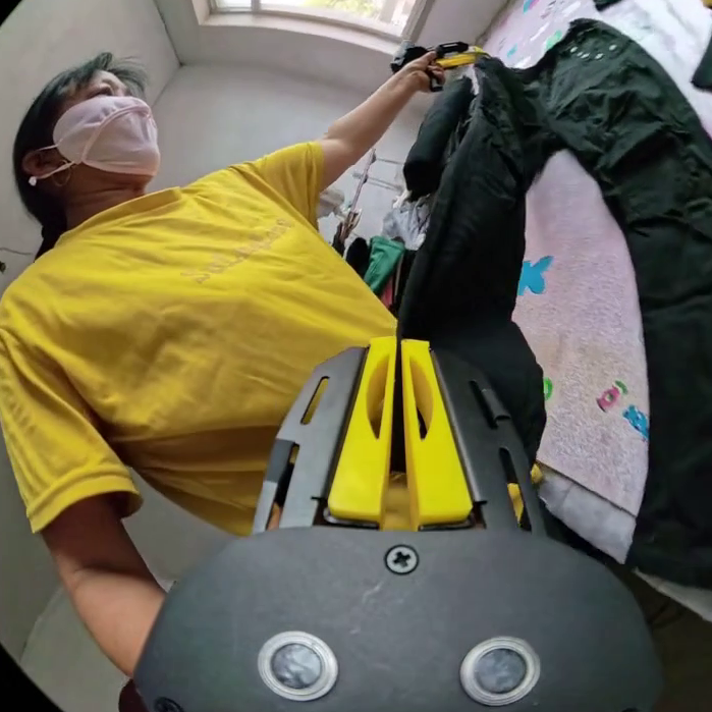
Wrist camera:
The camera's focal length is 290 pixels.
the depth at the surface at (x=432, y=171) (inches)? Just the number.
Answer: 49
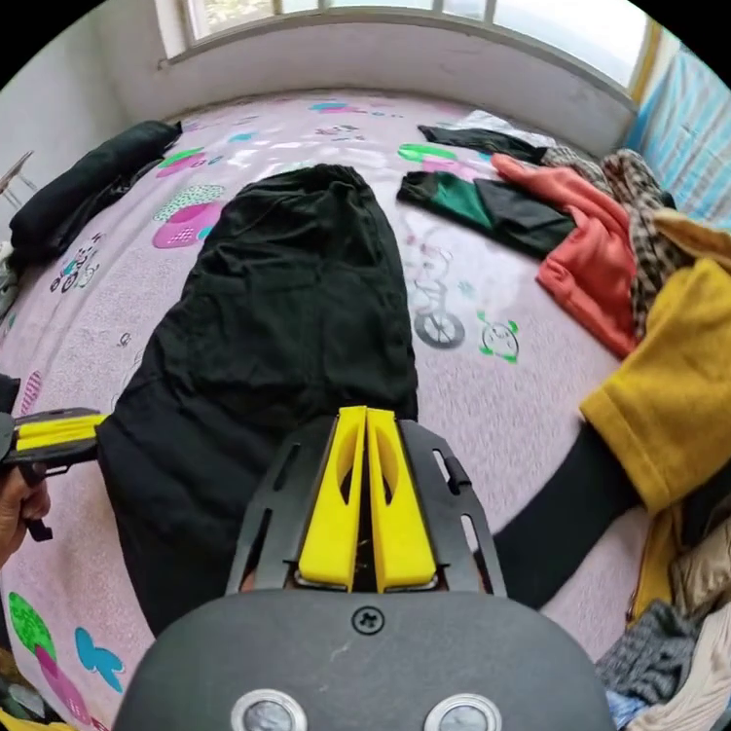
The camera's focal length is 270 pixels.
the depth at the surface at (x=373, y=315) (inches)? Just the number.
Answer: 11
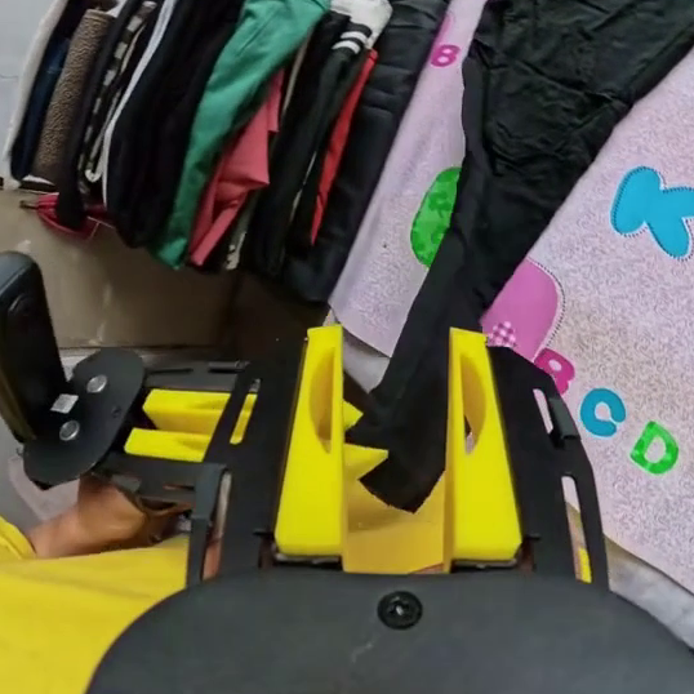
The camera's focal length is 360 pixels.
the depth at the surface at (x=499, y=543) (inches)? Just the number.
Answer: 2
